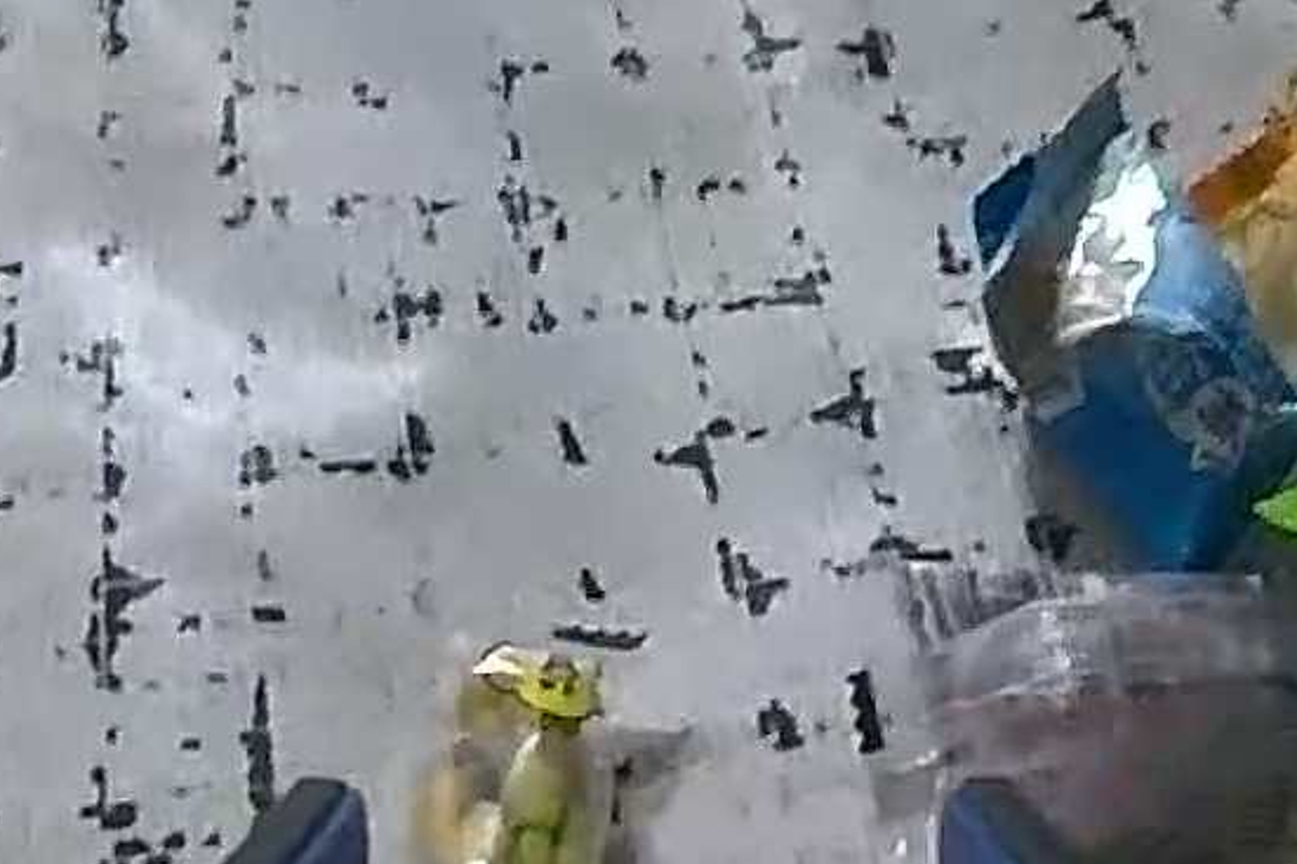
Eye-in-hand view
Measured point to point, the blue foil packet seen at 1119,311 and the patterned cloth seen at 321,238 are 0.110 metres apart.
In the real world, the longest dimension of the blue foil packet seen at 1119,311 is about 0.053 metres.
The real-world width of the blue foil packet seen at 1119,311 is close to 0.033 metres.
